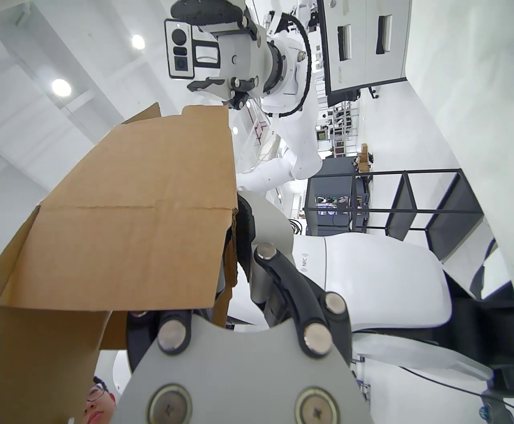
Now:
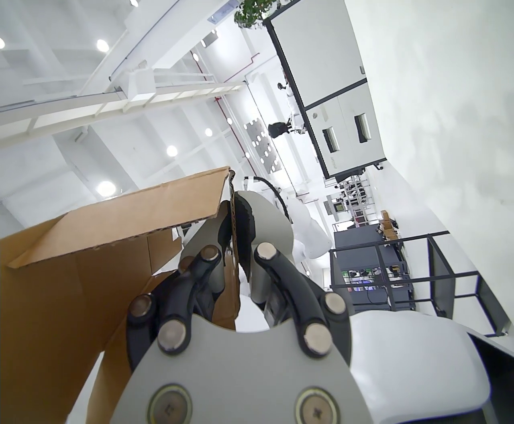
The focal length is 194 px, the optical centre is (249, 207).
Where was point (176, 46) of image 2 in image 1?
out of view
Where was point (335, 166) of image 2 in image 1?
[340, 79]
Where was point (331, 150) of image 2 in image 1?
[342, 57]
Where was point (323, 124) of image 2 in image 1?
[341, 19]
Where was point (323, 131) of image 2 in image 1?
[339, 28]
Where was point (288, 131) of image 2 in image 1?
[288, 29]
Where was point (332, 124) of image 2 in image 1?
[351, 21]
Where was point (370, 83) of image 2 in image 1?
out of view
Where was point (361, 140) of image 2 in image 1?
[378, 51]
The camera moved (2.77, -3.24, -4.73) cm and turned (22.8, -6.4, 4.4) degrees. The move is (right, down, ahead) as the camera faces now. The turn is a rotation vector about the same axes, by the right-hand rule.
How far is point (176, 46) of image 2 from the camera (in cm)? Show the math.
Same point in image 1: out of view, so can't triangulate
Depth by eye ≈ 407.3 cm
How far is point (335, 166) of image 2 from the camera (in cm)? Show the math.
Same point in image 1: (340, 79)
Lens distortion: too large to triangulate
Depth by eye ≈ 92.5 cm
